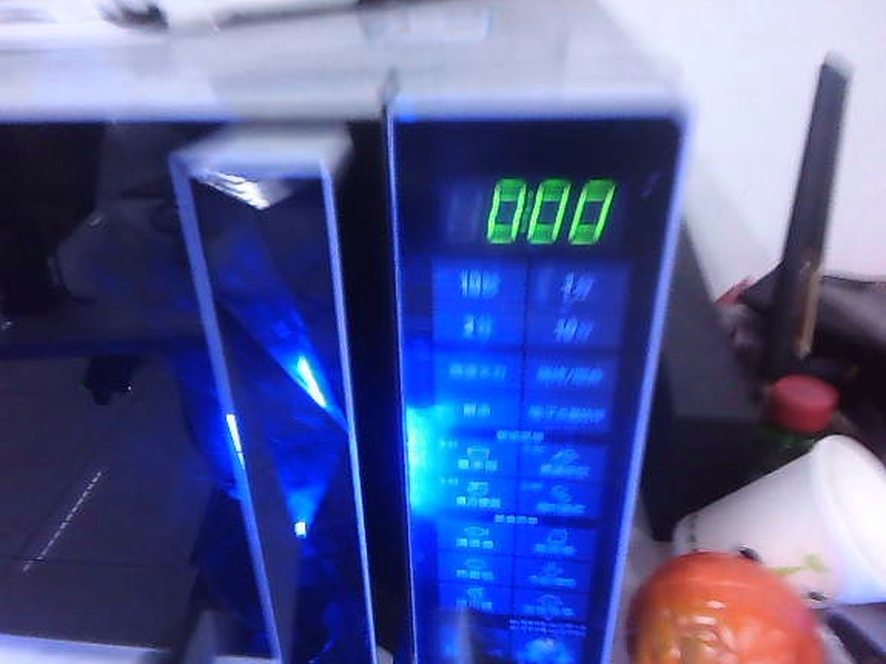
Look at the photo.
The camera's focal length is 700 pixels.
How far must the arm move sideways so the gripper is aligned with the handle seen at (278,436)? A rough figure will do. 29 mm left
Ignoring left-right and up-down, how far ahead of the fingers along the approach axis is the handle seen at (278,436)? A rough figure will do. approx. 98 mm
